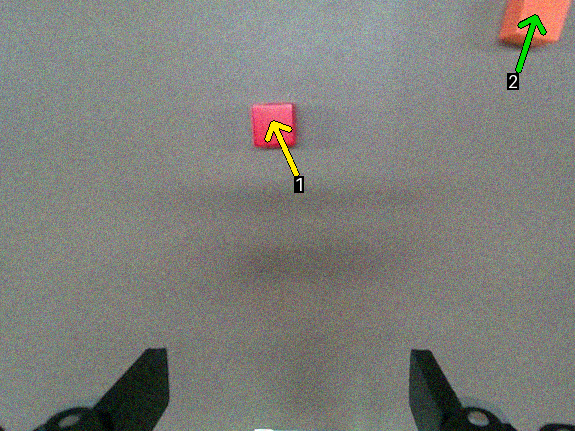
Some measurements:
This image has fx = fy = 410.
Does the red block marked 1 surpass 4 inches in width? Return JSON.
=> {"estimate": false}
